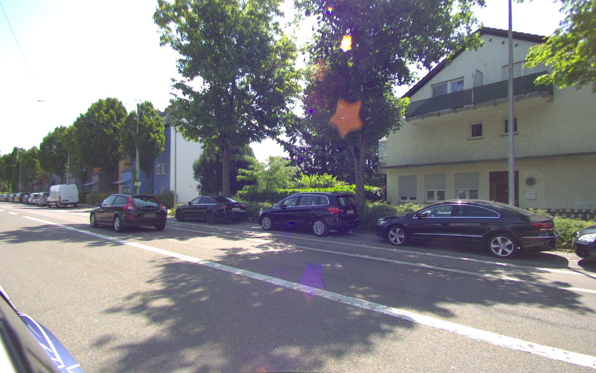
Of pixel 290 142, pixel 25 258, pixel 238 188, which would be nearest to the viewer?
pixel 25 258

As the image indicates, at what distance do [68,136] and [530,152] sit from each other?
180 feet

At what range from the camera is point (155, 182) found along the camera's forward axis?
37293mm

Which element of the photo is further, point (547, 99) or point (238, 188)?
point (238, 188)

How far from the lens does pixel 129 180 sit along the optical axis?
36.0 m

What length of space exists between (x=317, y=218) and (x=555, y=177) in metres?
11.9

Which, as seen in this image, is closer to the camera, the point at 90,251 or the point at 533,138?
the point at 90,251

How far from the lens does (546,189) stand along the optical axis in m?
14.8

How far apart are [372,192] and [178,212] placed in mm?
12533

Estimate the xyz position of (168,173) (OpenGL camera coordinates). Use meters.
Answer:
(-14.27, 1.33, -35.28)

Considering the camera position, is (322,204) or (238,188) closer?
(322,204)

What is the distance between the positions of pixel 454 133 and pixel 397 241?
1113 cm

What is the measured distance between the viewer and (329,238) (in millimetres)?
11069

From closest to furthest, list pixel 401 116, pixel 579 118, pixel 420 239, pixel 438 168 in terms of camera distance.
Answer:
pixel 420 239, pixel 401 116, pixel 579 118, pixel 438 168

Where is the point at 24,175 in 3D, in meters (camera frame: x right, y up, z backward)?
(-56.06, 2.06, -64.61)

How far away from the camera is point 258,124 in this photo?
20.2m

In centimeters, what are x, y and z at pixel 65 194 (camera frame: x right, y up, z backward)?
(-2597, -95, -3528)

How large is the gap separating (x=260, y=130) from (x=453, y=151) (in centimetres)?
1196

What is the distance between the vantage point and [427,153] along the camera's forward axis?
19.2m

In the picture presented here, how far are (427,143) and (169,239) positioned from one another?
15991 millimetres

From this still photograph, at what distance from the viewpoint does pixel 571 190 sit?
14.1 m

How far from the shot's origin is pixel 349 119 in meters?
13.9

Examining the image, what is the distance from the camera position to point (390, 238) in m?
9.68
